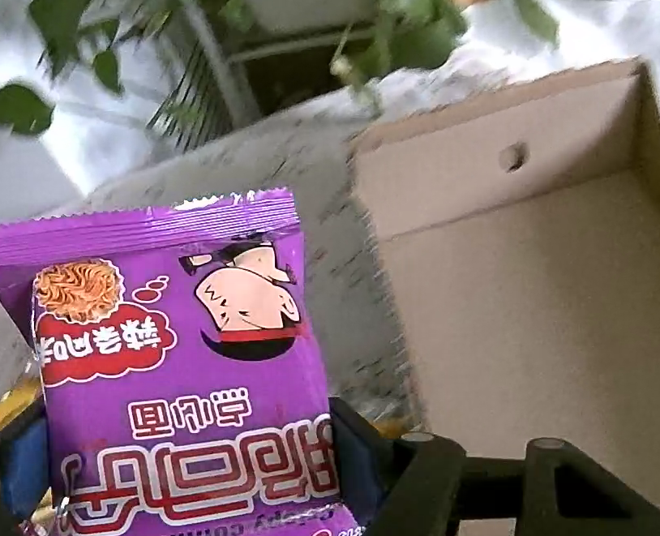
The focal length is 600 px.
> What is the Euclidean distance between the purple noodle snack packet at <177, 361> and the open cardboard box at <576, 328>?
9.8 inches or so.
> Tell me the distance between the camera and the open cardboard box at <576, 328>.
That's 12.1 inches.
> what is distance of the purple noodle snack packet at <177, 361> to the camera
Its depth is about 4.8 inches.
> Could you check if the point at <139, 63> is closer to the camera than 60 inches? True or false?
true
